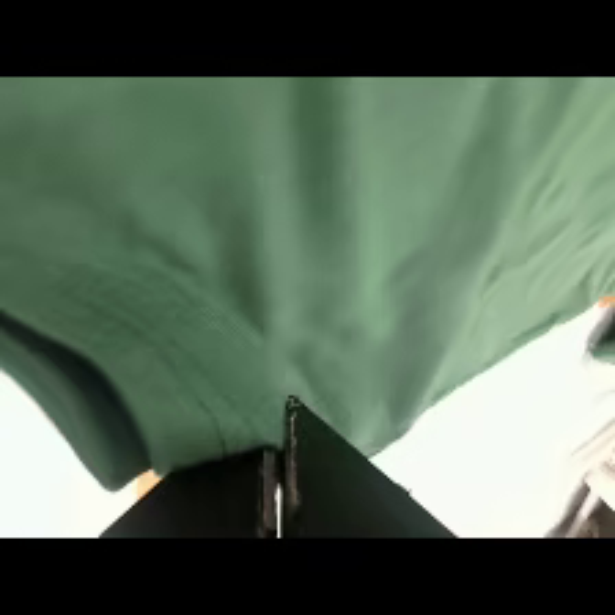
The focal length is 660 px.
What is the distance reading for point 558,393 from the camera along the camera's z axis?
1.422 ft

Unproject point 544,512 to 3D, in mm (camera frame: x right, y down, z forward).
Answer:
(220, 165, 561)

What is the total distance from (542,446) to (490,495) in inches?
2.24

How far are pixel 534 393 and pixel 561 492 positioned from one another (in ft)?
0.698

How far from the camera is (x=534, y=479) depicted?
0.491m

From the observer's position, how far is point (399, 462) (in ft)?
1.062

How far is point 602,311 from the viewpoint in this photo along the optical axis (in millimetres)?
408

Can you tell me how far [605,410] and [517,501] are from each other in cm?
11.3

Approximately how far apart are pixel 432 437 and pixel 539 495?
9.40 inches

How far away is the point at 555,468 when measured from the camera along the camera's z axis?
1.692 ft

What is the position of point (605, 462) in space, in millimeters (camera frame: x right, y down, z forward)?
(288, 131, 596)

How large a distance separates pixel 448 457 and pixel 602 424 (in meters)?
0.250

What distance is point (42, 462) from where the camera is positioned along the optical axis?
0.564ft

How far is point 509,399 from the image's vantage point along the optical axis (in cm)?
37.9

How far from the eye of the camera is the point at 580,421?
496 mm

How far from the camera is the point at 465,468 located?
1.271 ft

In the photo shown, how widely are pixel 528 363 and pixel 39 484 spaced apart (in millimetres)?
283

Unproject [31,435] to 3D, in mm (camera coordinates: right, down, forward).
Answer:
(-64, 29, 165)
